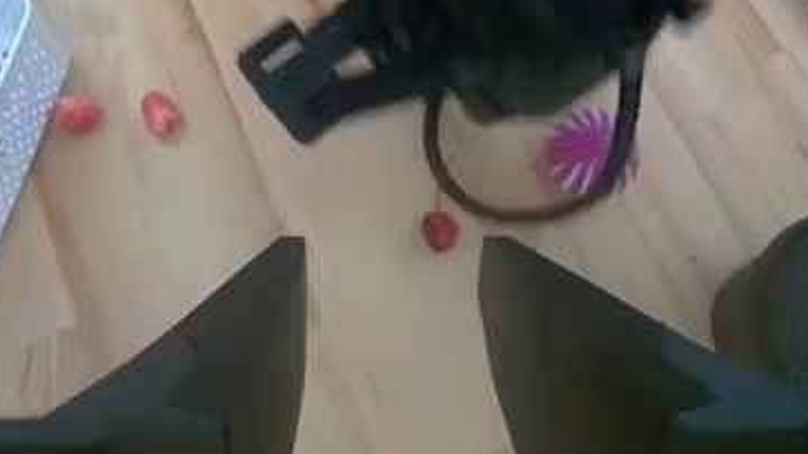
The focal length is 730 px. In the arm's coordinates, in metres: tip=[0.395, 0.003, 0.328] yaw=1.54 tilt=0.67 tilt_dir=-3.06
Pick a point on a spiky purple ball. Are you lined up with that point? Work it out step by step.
Spiky purple ball: at (586, 143)
Where the gripper would land if lowered straight down: (404, 337)
Gap right in the picture ≈ 0.109 m
Gap up in the picture ≈ 0.107 m
Picture right, in the arm's axes = (cos(yaw), sin(yaw)) = (cos(1.54), sin(1.54)) = (0.031, 1.000)
Picture up, in the arm's axes = (-sin(yaw), cos(yaw)) = (-1.000, 0.031)
Move = gap right × picture right + gap up × picture up = 0.109 × (0.031, 1.000) + 0.107 × (-1.000, 0.031) = (-0.104, 0.112) m
Target = tip + move = (0.395, 0.003) + (-0.104, 0.112) = (0.291, 0.115) m
Length of the move = √((-0.104)² + 0.112²) = 0.153 m
Lined up (within 0.02 m)? 0.153 ≥ 0.02, so no
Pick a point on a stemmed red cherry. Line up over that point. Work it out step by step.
Stemmed red cherry: at (441, 232)
Where the gripper would land if lowered straight down: (404, 337)
Gap right in the picture ≈ 0.024 m
Gap up in the picture ≈ 0.061 m
Picture right, in the arm's axes = (cos(yaw), sin(yaw)) = (cos(1.54), sin(1.54)) = (0.031, 1.000)
Picture up, in the arm's axes = (-sin(yaw), cos(yaw)) = (-1.000, 0.031)
Move = gap right × picture right + gap up × picture up = 0.024 × (0.031, 1.000) + 0.061 × (-1.000, 0.031) = (-0.060, 0.026) m
Target = tip + move = (0.395, 0.003) + (-0.060, 0.026) = (0.335, 0.029) m
Length of the move = √((-0.060)² + 0.026²) = 0.065 m
Lined up before moving (within 0.02 m)? 0.065 ≥ 0.02, so no
